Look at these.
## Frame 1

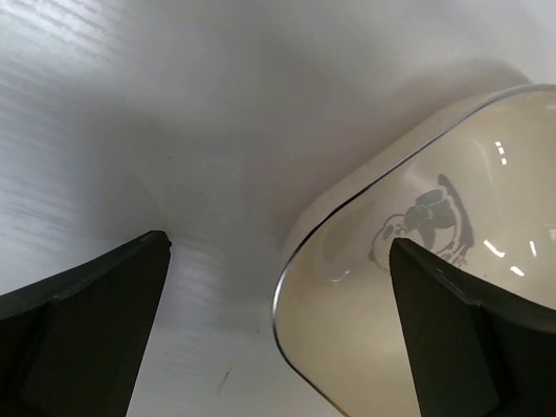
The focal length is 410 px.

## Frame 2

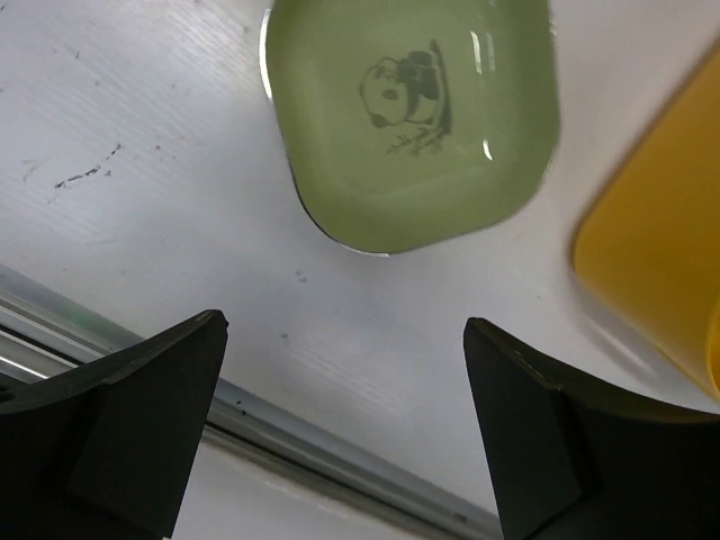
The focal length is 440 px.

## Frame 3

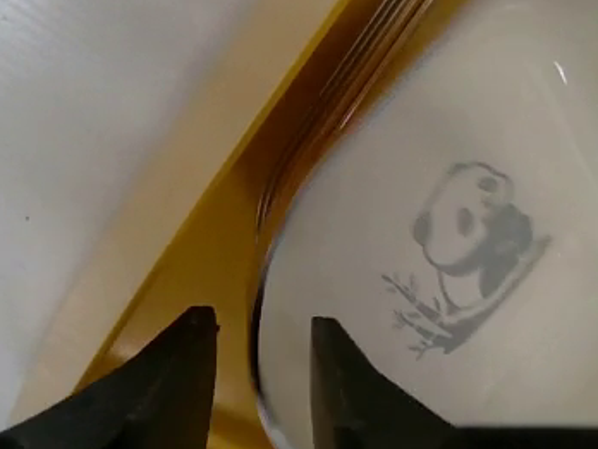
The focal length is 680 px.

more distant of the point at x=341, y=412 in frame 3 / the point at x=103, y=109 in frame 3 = the point at x=103, y=109 in frame 3
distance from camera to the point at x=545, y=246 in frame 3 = 8.3 inches
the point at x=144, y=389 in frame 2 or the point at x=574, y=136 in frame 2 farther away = the point at x=574, y=136 in frame 2
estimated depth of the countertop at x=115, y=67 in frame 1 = 4.8 inches
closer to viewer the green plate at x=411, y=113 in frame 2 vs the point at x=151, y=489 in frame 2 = the point at x=151, y=489 in frame 2
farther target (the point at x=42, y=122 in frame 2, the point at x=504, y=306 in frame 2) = the point at x=504, y=306 in frame 2
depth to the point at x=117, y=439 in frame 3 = 3.0 inches
